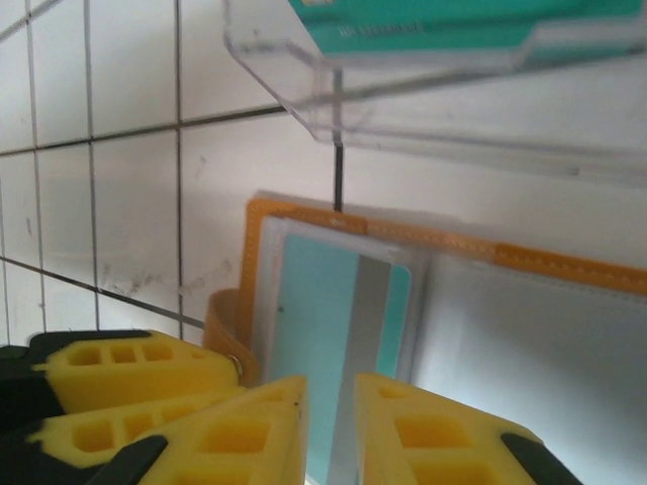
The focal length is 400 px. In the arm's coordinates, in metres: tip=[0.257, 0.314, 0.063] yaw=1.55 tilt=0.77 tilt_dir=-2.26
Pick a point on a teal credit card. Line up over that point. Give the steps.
Teal credit card: at (342, 305)
Where the gripper would land: (403, 356)
Offset right in the image ≈ -0.021 m
Offset up in the image ≈ 0.015 m
Image right, in the arm's axes = (cos(yaw), sin(yaw)) = (cos(1.55), sin(1.55)) = (0.021, 1.000)
Image up, in the arm's axes = (-sin(yaw), cos(yaw)) = (-1.000, 0.021)
Move = offset right · image right + offset up · image up = -0.021 · (0.021, 1.000) + 0.015 · (-1.000, 0.021) = (-0.015, -0.021) m
New position = tip + move = (0.257, 0.314) + (-0.015, -0.021) = (0.242, 0.293) m
Length of the move = √((-0.015)² + (-0.021)²) = 0.026 m
Lined up to begin with (within 0.02 m)? 0.026 ≥ 0.02, so no
